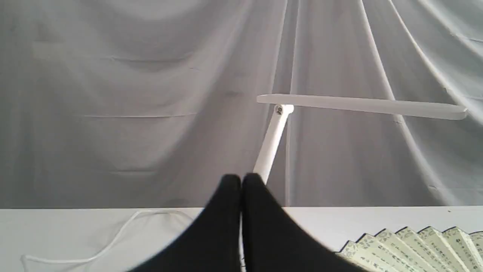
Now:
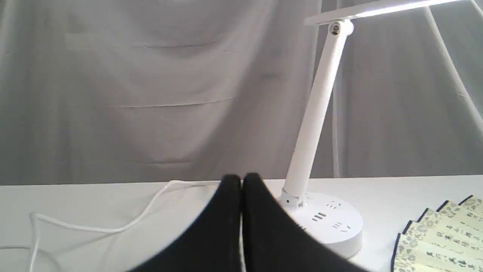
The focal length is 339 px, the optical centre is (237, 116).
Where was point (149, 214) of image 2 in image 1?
[117, 243]
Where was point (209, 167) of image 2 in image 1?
[171, 177]
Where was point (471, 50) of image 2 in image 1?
[409, 81]
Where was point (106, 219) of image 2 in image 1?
[78, 247]
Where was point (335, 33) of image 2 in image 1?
[279, 113]
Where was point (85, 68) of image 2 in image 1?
[51, 77]
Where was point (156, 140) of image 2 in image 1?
[120, 149]
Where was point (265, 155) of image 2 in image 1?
[225, 167]
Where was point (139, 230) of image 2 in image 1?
[109, 259]
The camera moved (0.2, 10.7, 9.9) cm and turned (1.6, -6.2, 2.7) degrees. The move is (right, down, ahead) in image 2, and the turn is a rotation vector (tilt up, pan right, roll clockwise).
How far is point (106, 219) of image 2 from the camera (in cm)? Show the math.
Same point in image 1: (78, 247)
Lens distortion: small
With the camera's turn undone = (78, 247) rotated by (-1.6, 6.2, -2.7) degrees = (125, 258)
Shift in y = 258 - 219 = 39 px
Pixels from centre = 258 - 116 = 142 px
Depth = (focal length · move down - pixels from centre · move ahead) / shift = (339 · 10.7 - 142 · 9.9) / 39 = (3627.3 - 1405.8) / 39 = 2221.5 / 39 = 57.0 cm
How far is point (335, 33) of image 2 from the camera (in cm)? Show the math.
Same point in image 1: (279, 113)
Lens distortion: small
With the camera's turn undone = (279, 113) rotated by (-1.6, 6.2, -2.7) degrees = (317, 120)
Shift in y = 120 - 33 = 87 px
Pixels from centre = 120 - 116 = 4 px
Depth = (focal length · move down - pixels from centre · move ahead) / shift = (339 · 10.7 - 4 · 9.9) / 87 = (3627.3 - 39.6) / 87 = 3587.7 / 87 = 41.2 cm
